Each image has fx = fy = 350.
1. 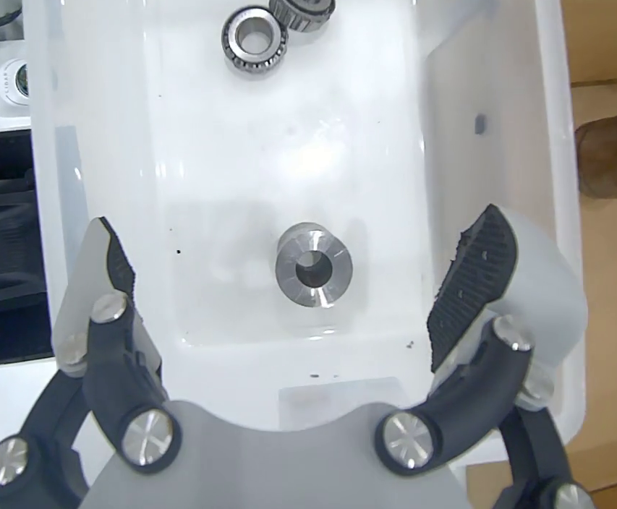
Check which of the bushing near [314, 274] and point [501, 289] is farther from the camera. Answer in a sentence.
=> The more distant is the bushing near [314, 274].
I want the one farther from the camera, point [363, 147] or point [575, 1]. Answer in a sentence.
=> Point [363, 147] is more distant.
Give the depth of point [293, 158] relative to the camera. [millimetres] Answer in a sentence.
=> The camera is 207 millimeters from point [293, 158].
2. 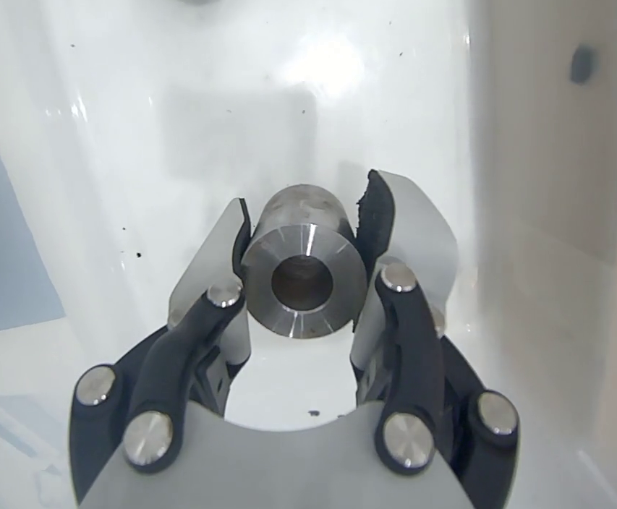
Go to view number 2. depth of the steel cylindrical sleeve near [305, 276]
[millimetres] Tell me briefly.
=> Around 106 millimeters.
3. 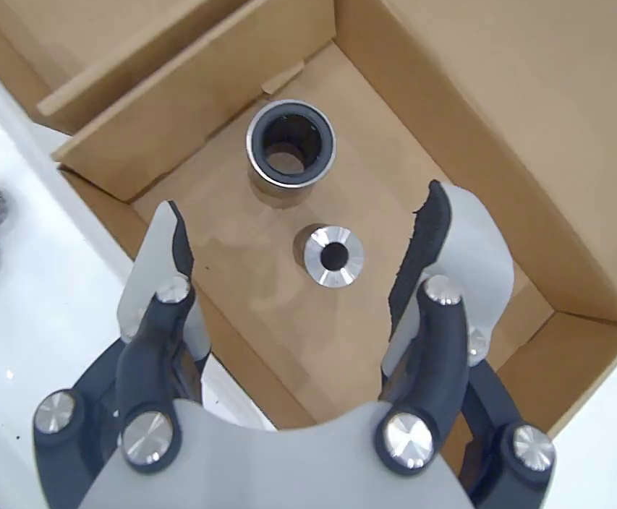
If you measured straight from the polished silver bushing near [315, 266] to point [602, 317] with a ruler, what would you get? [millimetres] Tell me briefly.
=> Around 212 millimeters.
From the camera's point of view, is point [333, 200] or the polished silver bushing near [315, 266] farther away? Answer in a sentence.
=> My answer is point [333, 200].
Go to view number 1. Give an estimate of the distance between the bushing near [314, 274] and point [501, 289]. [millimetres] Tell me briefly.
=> Estimated: 120 millimeters.
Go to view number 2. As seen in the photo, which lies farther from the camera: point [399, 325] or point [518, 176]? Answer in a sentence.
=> My answer is point [518, 176].
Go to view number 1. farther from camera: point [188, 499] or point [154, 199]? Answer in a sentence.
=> It's point [154, 199].
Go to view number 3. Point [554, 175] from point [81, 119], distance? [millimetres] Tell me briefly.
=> About 279 millimeters apart.
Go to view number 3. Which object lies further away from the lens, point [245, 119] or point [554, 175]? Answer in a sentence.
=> It's point [245, 119].
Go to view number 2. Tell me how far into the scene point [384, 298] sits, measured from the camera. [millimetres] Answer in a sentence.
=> It's roughly 87 millimeters from the lens.
